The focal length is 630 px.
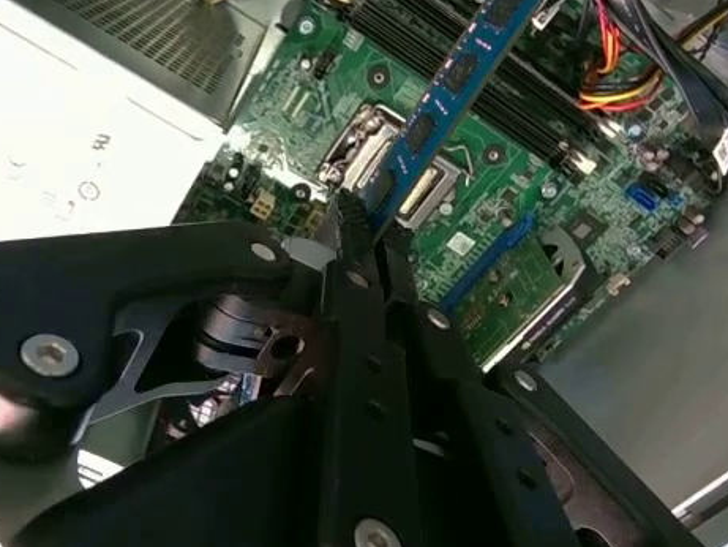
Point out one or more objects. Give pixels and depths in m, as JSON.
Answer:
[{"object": "blue stick", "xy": [468, 60], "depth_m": 0.160}]

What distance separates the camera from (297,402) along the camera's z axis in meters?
0.088

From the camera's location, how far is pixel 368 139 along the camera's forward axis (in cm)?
32.8

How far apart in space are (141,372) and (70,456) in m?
0.026

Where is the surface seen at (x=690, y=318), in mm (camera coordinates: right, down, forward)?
(171, 24, 340)

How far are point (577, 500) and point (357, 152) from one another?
252mm

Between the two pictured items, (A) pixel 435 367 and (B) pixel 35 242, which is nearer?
(B) pixel 35 242

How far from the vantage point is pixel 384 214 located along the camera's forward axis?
15.9cm

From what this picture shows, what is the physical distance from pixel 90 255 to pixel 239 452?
37mm

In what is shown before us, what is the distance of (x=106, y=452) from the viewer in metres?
0.238

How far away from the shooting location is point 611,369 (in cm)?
36.9

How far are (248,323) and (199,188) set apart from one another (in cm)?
25.2

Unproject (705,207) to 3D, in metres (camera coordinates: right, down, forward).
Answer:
(0.188, -0.036, 0.361)

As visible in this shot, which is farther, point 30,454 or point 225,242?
point 225,242

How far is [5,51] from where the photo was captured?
167 millimetres

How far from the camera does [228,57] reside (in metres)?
0.236

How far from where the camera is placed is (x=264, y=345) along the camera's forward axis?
111mm

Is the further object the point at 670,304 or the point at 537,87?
the point at 670,304
